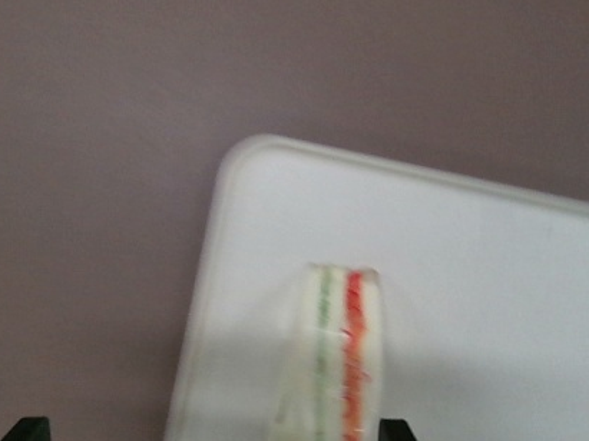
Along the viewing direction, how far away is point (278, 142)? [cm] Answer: Its depth is about 38 centimetres.
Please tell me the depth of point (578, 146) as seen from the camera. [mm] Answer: Around 398 millimetres.
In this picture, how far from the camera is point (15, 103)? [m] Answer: Looks like 0.37 metres.
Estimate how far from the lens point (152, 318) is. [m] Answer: That's 0.38 metres.
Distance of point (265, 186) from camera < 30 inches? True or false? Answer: True
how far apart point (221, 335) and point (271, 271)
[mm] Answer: Best guess: 56 millimetres.
